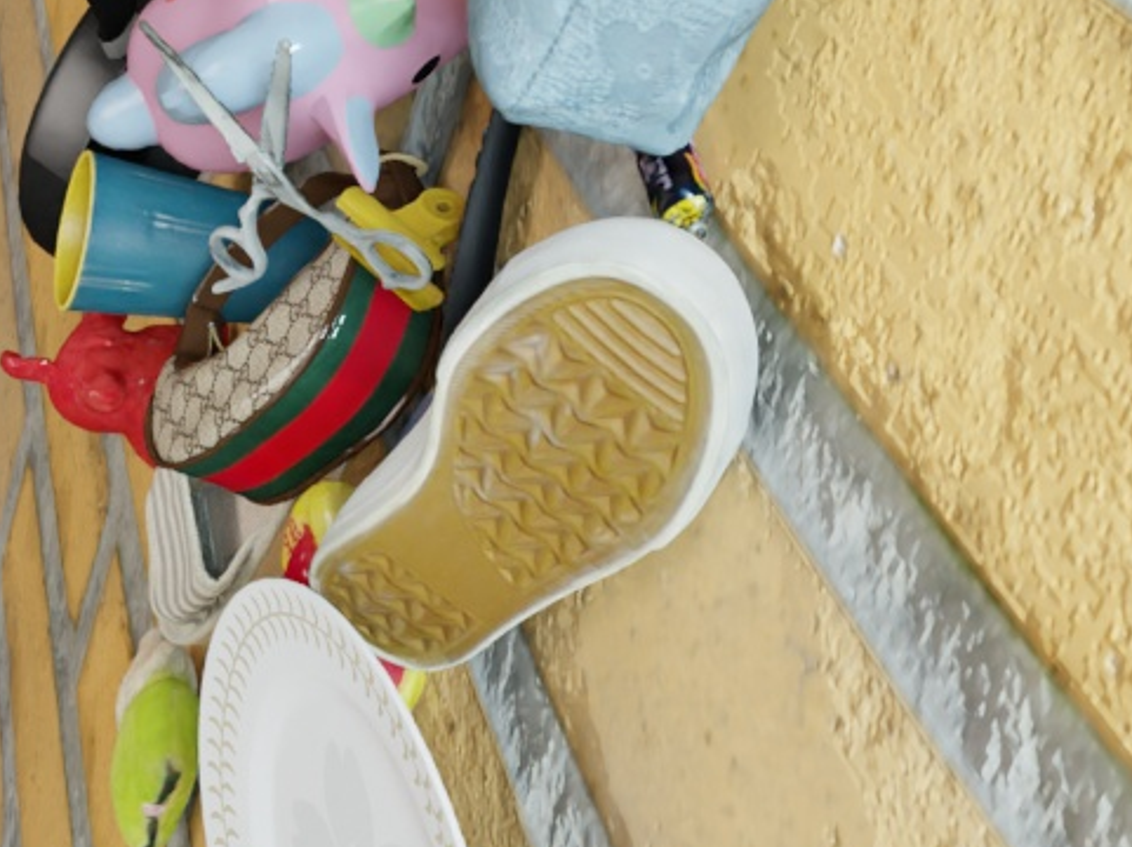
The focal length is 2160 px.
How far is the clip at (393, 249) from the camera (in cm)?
84.2
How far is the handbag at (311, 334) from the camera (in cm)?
91.7
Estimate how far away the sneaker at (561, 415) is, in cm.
67.4
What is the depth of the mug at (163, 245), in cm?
104.8
